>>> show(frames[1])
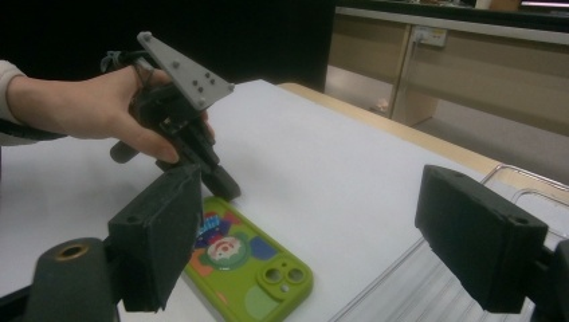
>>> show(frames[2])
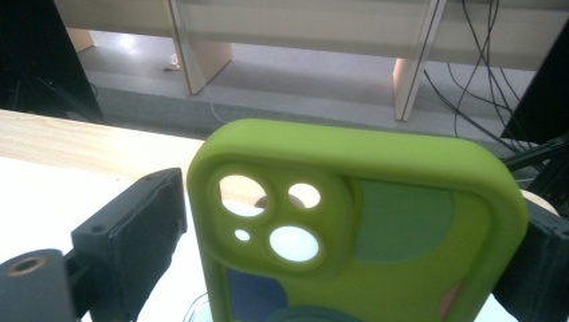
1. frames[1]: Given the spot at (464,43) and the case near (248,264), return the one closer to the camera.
Pretty sure it's the case near (248,264).
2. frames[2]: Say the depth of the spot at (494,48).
About 1182 millimetres from the camera.
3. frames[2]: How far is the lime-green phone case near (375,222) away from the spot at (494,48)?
About 1479 millimetres apart.
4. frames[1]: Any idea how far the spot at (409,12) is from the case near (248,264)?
Approximately 1171 millimetres.
